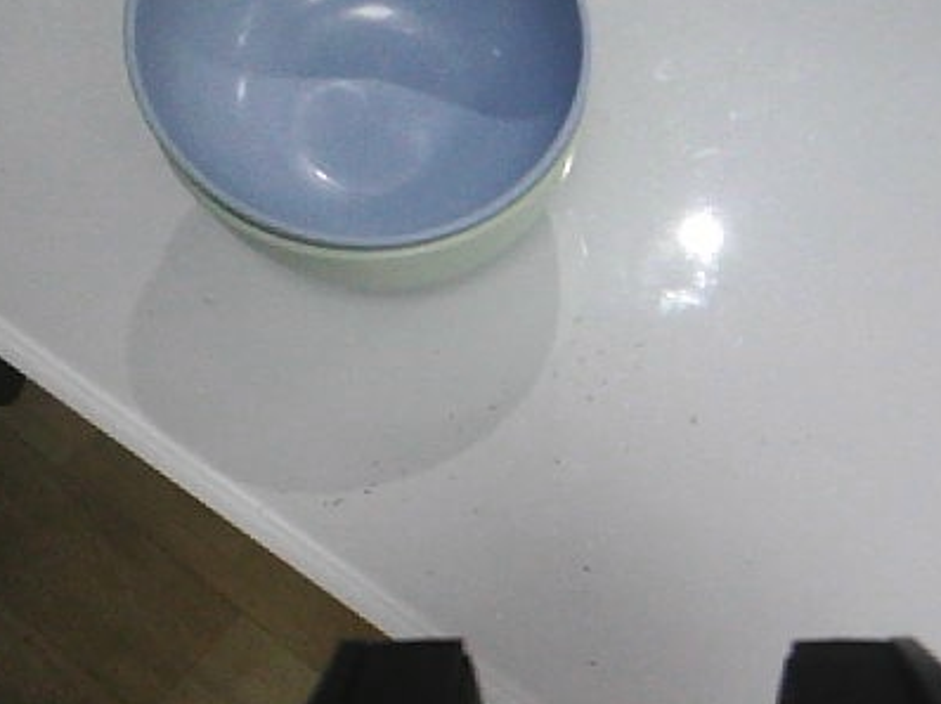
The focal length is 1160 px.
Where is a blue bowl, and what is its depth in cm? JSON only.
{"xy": [360, 50], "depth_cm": 40.2}
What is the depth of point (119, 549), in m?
1.135
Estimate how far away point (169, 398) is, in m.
0.376
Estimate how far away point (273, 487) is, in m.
0.365
